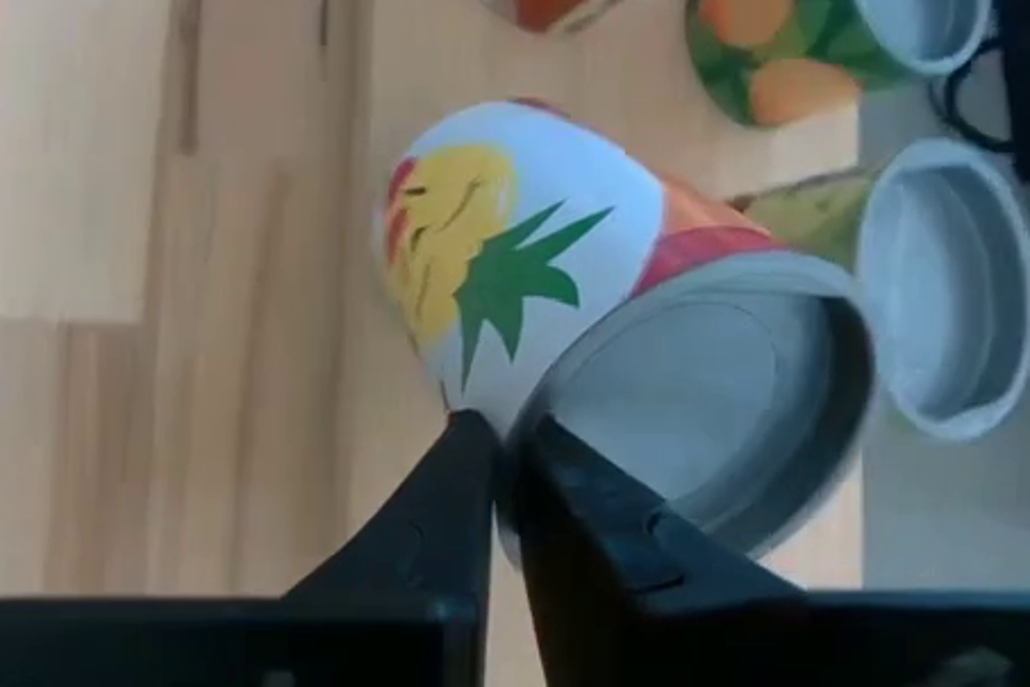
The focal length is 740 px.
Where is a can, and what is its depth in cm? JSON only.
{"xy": [612, 310], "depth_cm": 9.7}
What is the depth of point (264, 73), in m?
0.23
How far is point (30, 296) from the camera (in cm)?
19.6
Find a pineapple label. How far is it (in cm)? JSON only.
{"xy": [537, 228], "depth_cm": 11.4}
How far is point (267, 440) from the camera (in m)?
0.22
